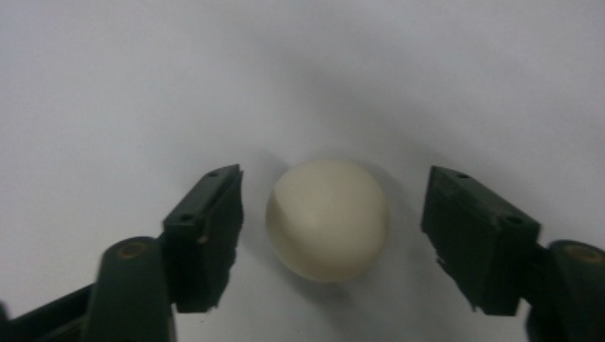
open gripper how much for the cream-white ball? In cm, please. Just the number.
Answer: 3.7
